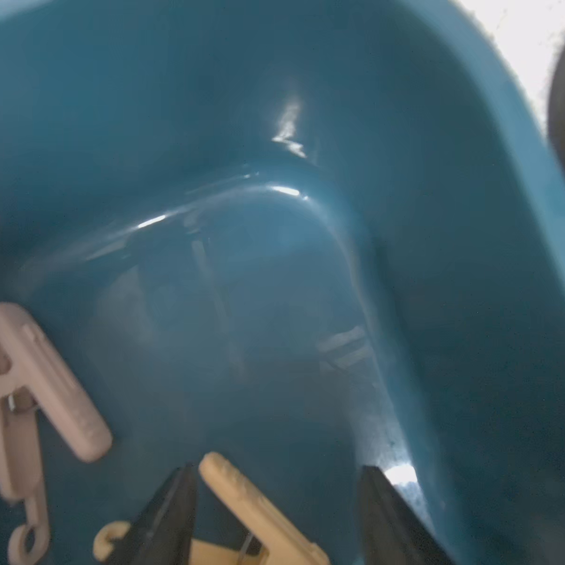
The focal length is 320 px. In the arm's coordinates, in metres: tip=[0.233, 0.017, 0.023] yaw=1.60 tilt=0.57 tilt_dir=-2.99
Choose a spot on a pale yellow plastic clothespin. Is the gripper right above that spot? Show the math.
Pale yellow plastic clothespin: pixel (257, 513)
Where the gripper would land: (280, 463)
Error right in the image ≈ -0.006 m
Error up in the image ≈ -0.010 m
Image right, in the arm's axes = (cos(yaw), sin(yaw)) = (cos(1.60), sin(1.60)) = (-0.029, 1.000)
Image up, in the arm's axes = (-sin(yaw), cos(yaw)) = (-1.000, -0.029)
Move = error right × image right + error up × image up = -0.006 × (-0.029, 1.000) + (-0.010) × (-1.000, -0.029) = (0.010, -0.006) m
Goal = tip + move = (0.233, 0.017) + (0.010, -0.006) = (0.243, 0.011) m
Length of the move = √(0.010² + (-0.006)²) = 0.012 m
Lined up (within 0.02 m)? 0.012 < 0.02, so yes
